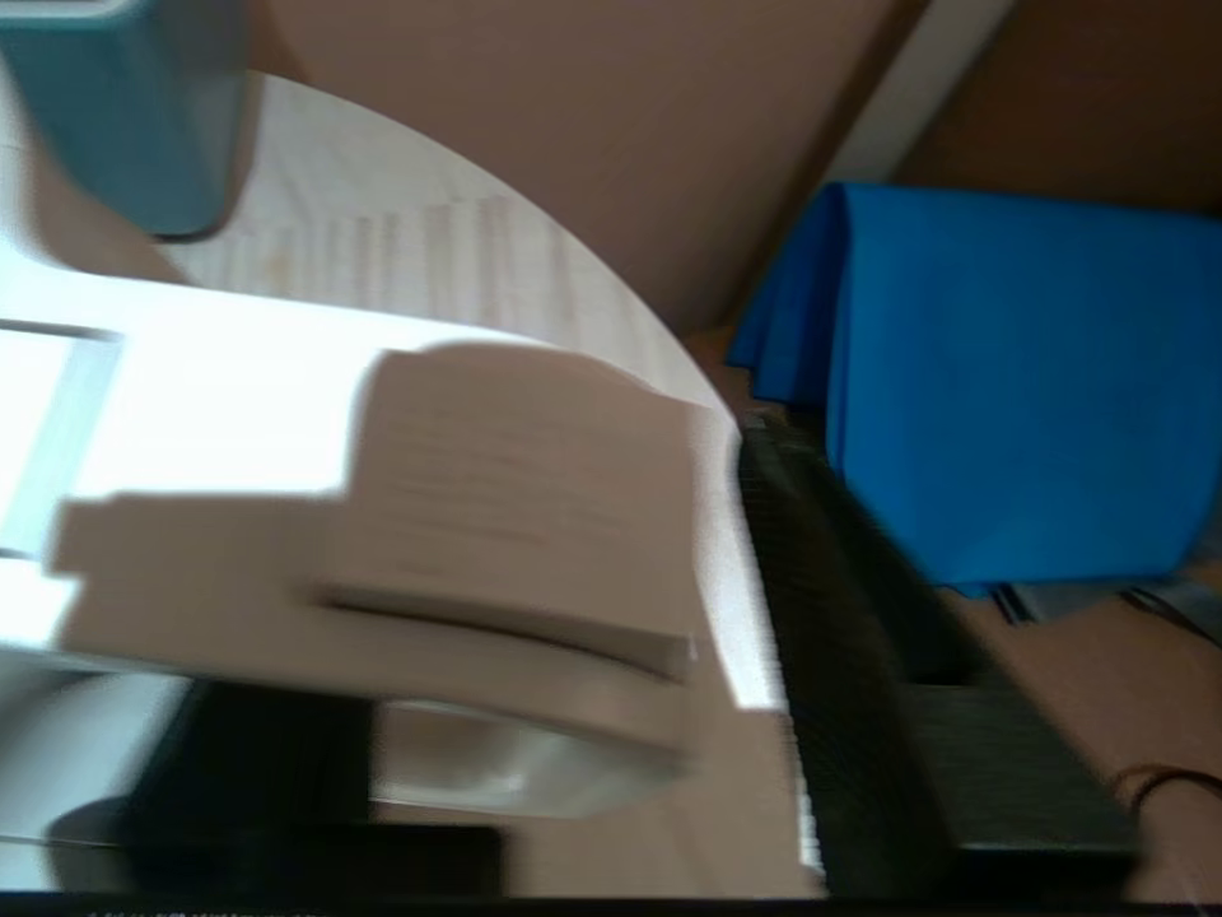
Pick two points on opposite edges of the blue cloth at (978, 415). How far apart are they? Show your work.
Real size ~ 24.8 cm
Edges: (962, 585), (1000, 196)
Size in the image = sqrt((1000 - 962)**2 + (585 - 196)**2) = 391 px
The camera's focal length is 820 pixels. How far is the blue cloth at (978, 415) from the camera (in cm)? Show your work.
Depth = focal length * real size / size in the image = 820 * 24.8 / 391 = 52.0 cm
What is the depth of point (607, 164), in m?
0.52
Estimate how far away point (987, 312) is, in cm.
49.0
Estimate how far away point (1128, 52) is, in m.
0.45
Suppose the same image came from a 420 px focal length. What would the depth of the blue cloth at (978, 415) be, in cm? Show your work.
Depth = focal length * real size / size in the image = 420 * 24.8 / 391 = 26.6 cm
